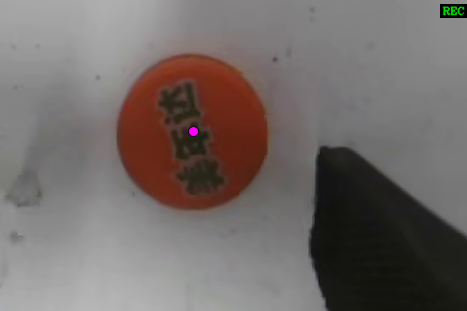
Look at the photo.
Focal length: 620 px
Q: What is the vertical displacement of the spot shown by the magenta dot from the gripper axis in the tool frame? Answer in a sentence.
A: Viewed through the wrist-mounted camera, the spot shown by the magenta dot is displaced vertically from the gripper's boresight by 1.8 cm up.
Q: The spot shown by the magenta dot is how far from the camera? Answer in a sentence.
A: From the viewpoint of this photo, the spot shown by the magenta dot is 11.0 cm away.
